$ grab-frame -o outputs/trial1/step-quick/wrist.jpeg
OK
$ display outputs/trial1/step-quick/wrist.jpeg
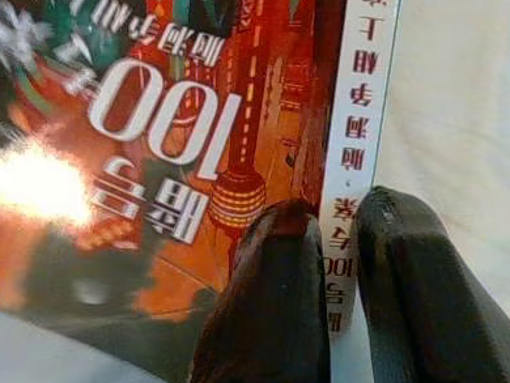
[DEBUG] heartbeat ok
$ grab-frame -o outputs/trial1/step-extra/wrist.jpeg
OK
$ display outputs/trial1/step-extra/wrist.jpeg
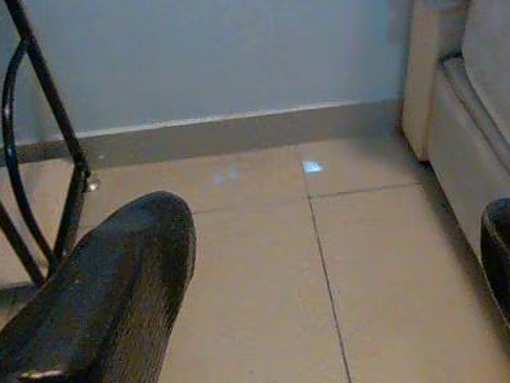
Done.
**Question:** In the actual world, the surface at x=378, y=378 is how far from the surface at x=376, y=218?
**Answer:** Approx. 327 mm.

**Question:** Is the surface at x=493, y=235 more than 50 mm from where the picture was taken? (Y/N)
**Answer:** Y.

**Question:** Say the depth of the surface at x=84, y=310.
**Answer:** Approx. 65 mm.

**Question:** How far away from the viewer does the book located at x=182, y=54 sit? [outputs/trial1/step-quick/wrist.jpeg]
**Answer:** Approx. 134 mm.

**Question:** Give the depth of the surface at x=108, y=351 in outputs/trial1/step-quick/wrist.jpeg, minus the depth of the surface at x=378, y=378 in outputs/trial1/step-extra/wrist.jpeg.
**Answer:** -636 mm.

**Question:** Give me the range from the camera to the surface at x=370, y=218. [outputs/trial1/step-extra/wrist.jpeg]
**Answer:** Approx. 1012 mm.

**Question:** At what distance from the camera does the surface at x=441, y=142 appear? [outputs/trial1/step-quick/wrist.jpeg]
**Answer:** Approx. 169 mm.

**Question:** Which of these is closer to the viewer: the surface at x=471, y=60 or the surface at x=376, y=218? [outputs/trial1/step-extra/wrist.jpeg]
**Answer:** The surface at x=471, y=60.

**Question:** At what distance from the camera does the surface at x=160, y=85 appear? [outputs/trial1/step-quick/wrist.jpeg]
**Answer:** Approx. 134 mm.

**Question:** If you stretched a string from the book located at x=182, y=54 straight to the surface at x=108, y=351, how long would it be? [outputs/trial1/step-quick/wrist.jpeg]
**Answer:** Approx. 78 mm.

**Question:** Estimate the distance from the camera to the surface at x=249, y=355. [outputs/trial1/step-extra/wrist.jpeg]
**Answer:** Approx. 827 mm.

